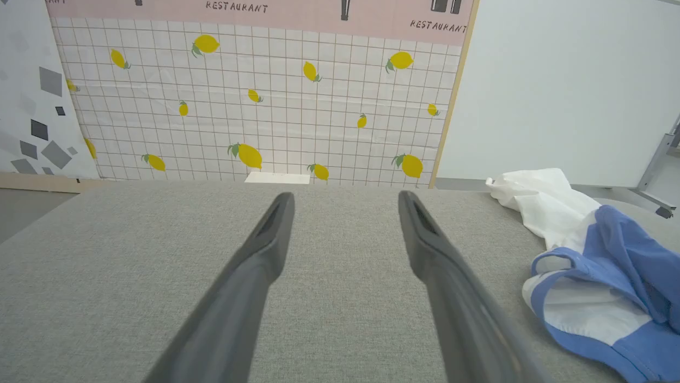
Q: Can you measure the spot at pixel (94, 320) to the spot at pixel (473, 83), in cm? A rough figure will do.
A: 124
Q: What's the depth to the spot at pixel (496, 40), in cm? A rough figure will do.
A: 98
Q: Checking: how far is the spot at pixel (590, 63) from my camera right now, in cm? A rough figure will do.
A: 103
Q: The spot at pixel (94, 320) closer than 10 cm to the lens? Write 1 for yes and 0 for no.
A: 0
